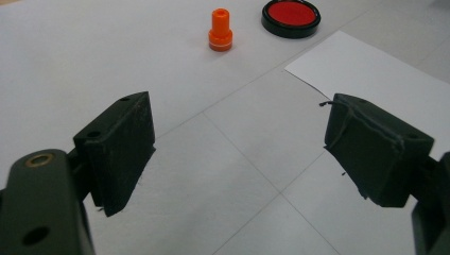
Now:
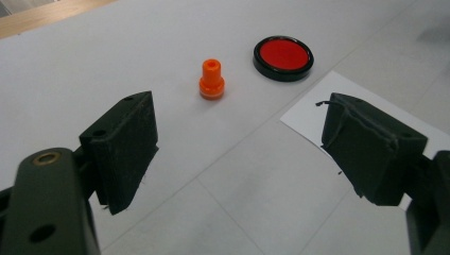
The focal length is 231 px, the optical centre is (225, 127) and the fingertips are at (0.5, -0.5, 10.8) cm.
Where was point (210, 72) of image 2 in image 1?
[218, 19]
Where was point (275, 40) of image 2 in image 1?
[283, 2]
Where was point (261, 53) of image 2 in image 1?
[269, 11]
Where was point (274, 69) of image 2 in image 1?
[281, 25]
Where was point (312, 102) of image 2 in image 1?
[317, 57]
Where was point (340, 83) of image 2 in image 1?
[346, 41]
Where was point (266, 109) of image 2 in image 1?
[272, 60]
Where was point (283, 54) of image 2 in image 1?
[291, 13]
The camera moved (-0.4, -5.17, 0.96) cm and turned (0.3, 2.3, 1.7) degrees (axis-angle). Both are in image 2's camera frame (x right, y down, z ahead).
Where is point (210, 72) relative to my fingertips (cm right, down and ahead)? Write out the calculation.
Match in image 1: (218, 19)
Lens distortion: small
Without the rotation = (218, 19) rotated by (-0.3, -2.3, -1.7) degrees = (206, 21)
Shift in y = 21 - 72 = -51 px
Pixels from centre = 21 - 127 = -106 px
Depth = (focal length × move down - pixels from centre × move ahead) / shift = (231 × (-5.17) - (-106) × 0.96) / (-51) = (-1194.27 - (-101.76)) / (-51) = -1092.51 / (-51) = 21.4 cm
Right of the camera = (x - centre x) × depth / focal length = (210 - 225) × 21.4 / 231 = -1.4 cm
Down from the camera = (y - centre y) × depth / focal length = (72 - 127) × 21.4 / 231 = -5.1 cm
From the fingertips = (right, down, depth) - fingertips = (-1.4, -5.1, 21.4) - (0.5, -0.5, 10.8) = (-1.9, -4.6, 10.6) cm
Between the fingers? no
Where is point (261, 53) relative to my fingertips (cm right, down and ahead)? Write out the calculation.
Match in image 1: (269, 11)
Lens distortion: small
Without the rotation = (269, 11) rotated by (-0.3, -2.3, -1.7) degrees = (256, 12)
Shift in y = 12 - 53 = -41 px
Pixels from centre = 12 - 127 = -115 px
Depth = (focal length × move down - pixels from centre × move ahead) / shift = (231 × (-5.17) - (-115) × 0.96) / (-41) = (-1194.27 - (-110.4)) / (-41) = -1083.87 / (-41) = 26.4 cm
Right of the camera = (x - centre x) × depth / focal length = (261 - 225) × 26.4 / 231 = 4.1 cm
Down from the camera = (y - centre y) × depth / focal length = (53 - 127) × 26.4 / 231 = -8.5 cm
From the fingertips = (right, down, depth) - fingertips = (4.1, -8.5, 26.4) - (0.5, -0.5, 10.8) = (3.6, -8.0, 15.6) cm
Between the fingers? no
